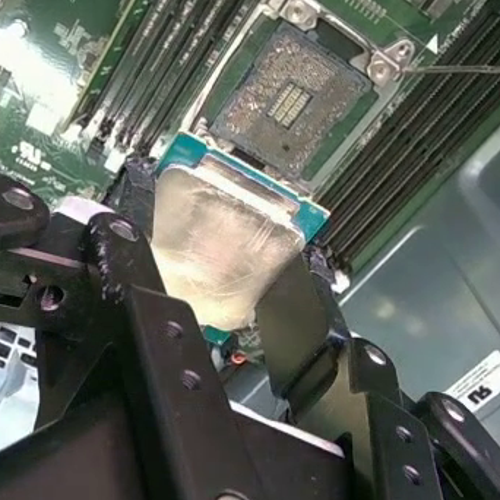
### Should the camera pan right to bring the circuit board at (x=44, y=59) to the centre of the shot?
No.

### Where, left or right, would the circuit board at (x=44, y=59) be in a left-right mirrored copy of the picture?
Right.

